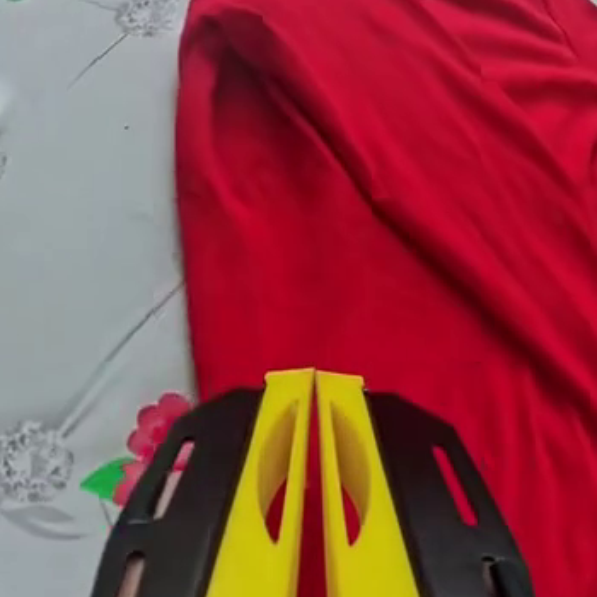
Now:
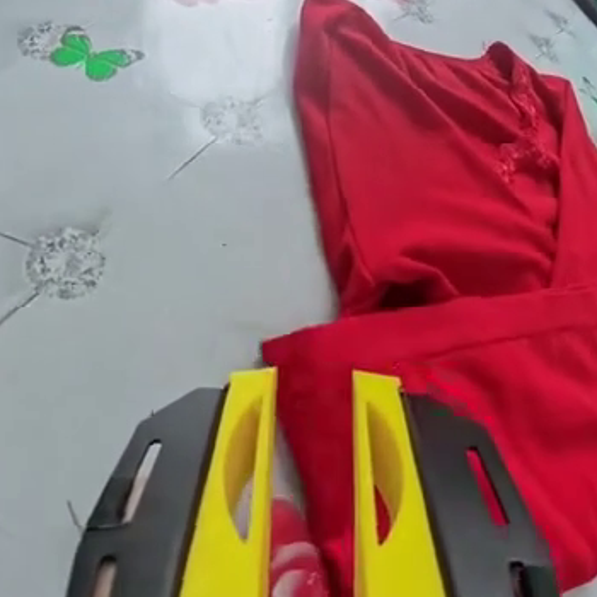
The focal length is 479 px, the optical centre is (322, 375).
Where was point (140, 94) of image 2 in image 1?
[56, 6]
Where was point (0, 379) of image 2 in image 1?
out of view
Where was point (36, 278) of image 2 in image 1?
out of view
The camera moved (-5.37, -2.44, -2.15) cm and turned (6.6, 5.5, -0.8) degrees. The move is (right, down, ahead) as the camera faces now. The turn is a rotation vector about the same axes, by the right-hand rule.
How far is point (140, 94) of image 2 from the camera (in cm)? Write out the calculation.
Same point in image 1: (56, 6)
Lens distortion: too large to triangulate
Depth ≈ 19.1 cm
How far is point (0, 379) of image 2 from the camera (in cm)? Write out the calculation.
Same point in image 1: out of view, so can't triangulate
Depth ≈ 14.8 cm
